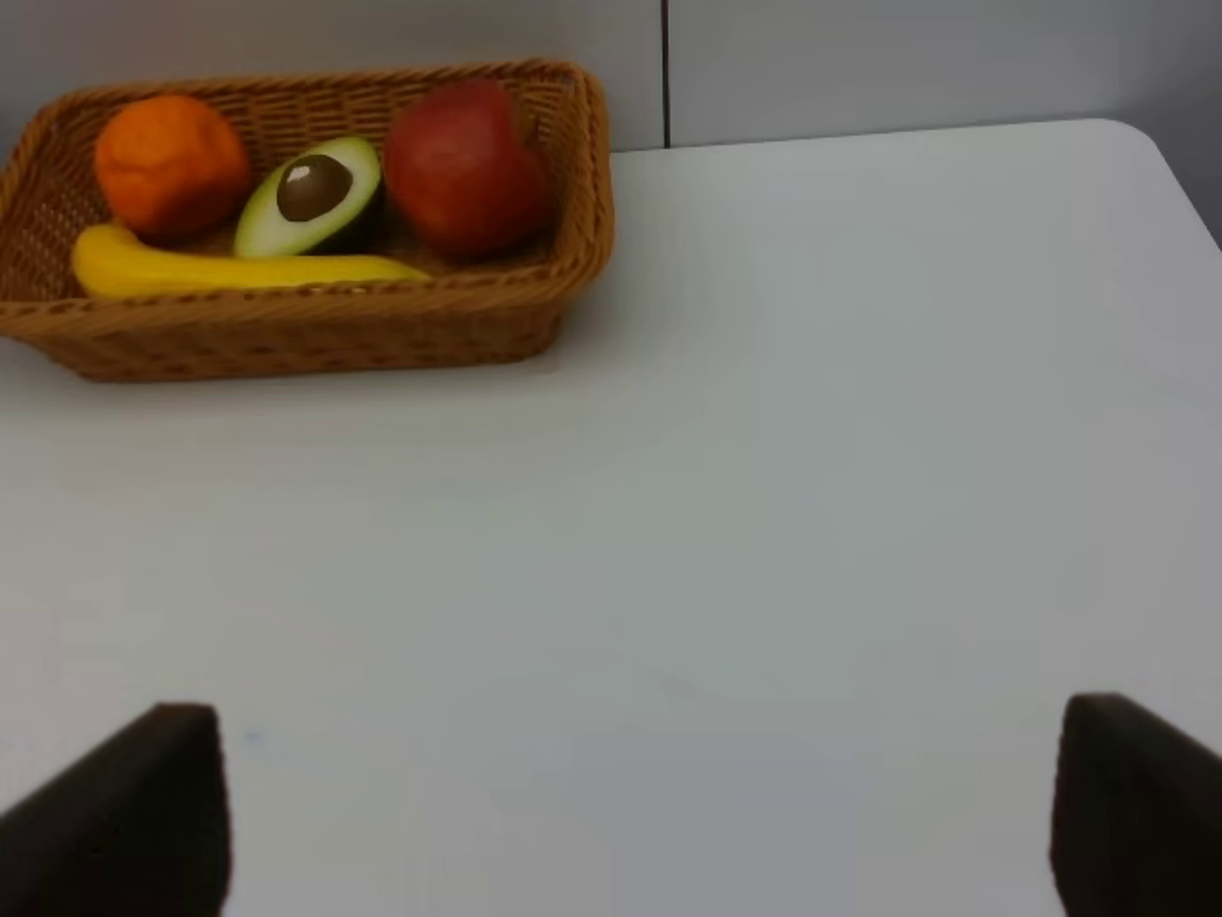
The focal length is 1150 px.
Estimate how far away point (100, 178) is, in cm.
57.5
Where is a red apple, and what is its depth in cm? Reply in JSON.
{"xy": [464, 157], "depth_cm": 53.1}
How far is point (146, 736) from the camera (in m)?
0.105
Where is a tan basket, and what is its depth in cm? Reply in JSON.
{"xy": [482, 314], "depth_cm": 49.1}
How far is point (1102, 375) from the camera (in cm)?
52.1
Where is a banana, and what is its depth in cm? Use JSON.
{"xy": [117, 266], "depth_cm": 54.2}
